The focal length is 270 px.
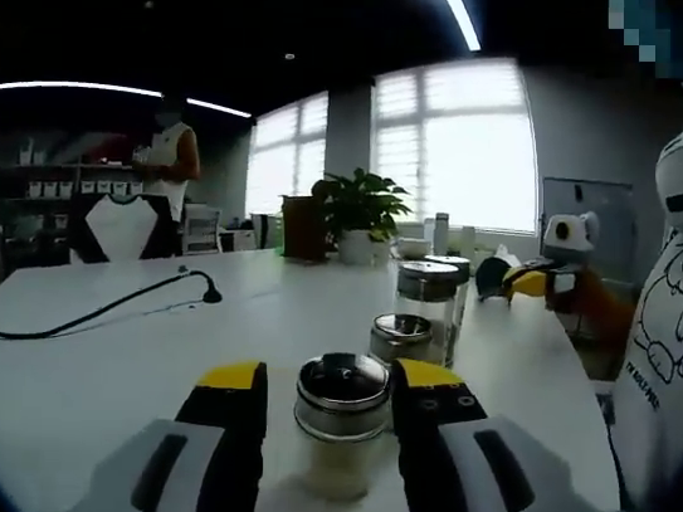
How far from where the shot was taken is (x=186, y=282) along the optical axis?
0.565 metres

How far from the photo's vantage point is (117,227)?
2.416 ft

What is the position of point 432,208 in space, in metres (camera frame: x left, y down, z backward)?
(-0.888, -0.461, -2.458)

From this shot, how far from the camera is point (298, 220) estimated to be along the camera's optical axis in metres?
1.075

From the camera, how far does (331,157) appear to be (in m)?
3.079

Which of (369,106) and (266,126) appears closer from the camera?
(369,106)

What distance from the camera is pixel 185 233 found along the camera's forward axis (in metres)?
2.499

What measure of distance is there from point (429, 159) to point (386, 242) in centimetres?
180.2

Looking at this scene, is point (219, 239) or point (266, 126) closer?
point (219, 239)

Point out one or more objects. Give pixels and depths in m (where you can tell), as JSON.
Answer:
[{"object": "short jar", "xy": [401, 337], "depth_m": 0.165}, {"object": "black cable", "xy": [97, 312]}, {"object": "potted plant", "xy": [355, 219], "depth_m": 1.004}, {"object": "seasoning bottle", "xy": [342, 430], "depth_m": 0.105}, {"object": "taller jar", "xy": [430, 306], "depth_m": 0.209}]

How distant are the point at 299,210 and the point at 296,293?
57.6 cm

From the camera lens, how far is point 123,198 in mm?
781

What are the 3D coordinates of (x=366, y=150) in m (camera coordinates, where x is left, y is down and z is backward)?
(-0.287, -1.174, -2.782)

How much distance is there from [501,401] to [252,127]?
15.777 feet

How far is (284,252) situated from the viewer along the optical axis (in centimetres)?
111.5

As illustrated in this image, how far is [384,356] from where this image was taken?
6.64 inches

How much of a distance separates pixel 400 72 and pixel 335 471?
129.66 inches

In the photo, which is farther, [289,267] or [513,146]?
[513,146]
